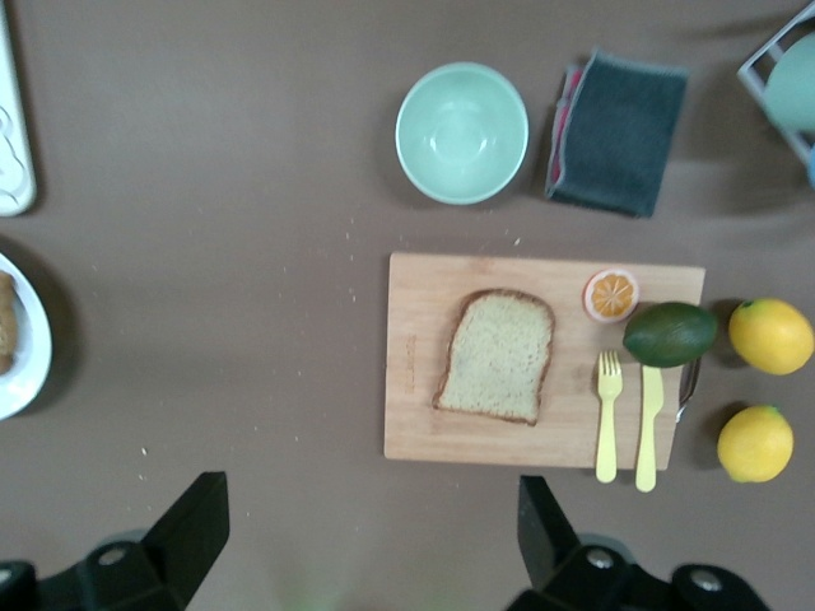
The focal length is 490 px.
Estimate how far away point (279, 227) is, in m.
0.525
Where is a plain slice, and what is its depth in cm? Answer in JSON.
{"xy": [499, 353], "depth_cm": 52.1}
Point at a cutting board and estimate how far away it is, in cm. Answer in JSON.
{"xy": [428, 287], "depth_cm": 52.1}
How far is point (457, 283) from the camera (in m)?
0.520
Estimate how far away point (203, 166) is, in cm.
51.1
